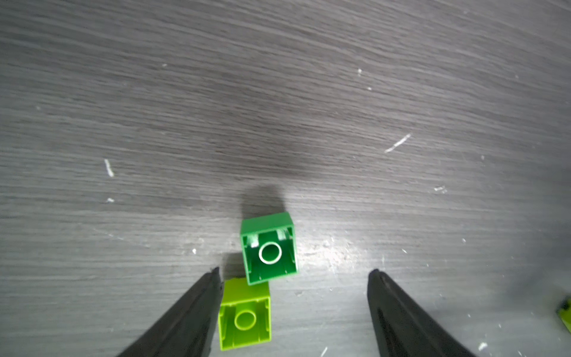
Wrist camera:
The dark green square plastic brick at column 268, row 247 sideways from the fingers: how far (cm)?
1.4 centimetres to the left or so.

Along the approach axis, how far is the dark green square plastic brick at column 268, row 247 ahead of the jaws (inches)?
Around 1.2 inches to go.

